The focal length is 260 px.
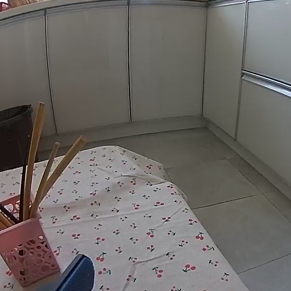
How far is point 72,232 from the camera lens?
1.310 feet

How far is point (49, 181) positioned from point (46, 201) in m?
0.24

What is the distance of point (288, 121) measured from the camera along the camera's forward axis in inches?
29.36

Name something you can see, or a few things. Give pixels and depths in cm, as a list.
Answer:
- grey floor tiles (245, 209): 80.4 cm

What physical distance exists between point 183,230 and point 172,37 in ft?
3.63

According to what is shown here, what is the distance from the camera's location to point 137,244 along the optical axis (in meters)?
0.36

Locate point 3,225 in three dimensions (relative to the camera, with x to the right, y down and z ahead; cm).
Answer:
(-19.5, 9.5, 29.6)

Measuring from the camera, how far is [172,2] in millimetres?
1170

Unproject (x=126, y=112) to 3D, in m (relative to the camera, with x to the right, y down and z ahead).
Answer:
(-0.103, -0.176, 1.369)

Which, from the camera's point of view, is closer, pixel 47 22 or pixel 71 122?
pixel 47 22

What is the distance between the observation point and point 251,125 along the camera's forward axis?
38.28 inches

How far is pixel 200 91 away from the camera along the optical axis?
139.6cm

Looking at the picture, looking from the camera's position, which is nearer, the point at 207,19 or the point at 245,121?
the point at 245,121

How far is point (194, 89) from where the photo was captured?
1388mm

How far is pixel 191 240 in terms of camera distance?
361 mm

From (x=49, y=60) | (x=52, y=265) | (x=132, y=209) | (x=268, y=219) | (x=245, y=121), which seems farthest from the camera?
(x=49, y=60)

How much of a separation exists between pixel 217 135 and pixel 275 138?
0.56 metres

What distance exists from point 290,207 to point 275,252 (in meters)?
0.24
